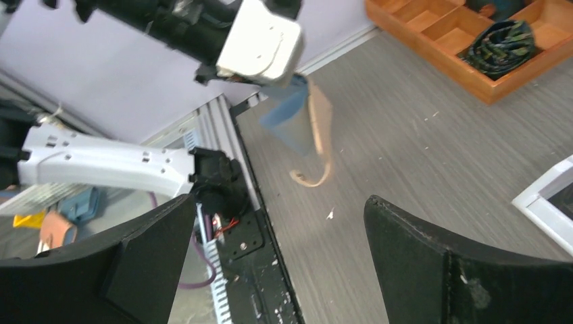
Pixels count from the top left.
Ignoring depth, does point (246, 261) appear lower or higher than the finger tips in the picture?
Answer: Lower.
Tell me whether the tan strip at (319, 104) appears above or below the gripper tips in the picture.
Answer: Above.
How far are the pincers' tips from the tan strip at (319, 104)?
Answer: 6.4 in.
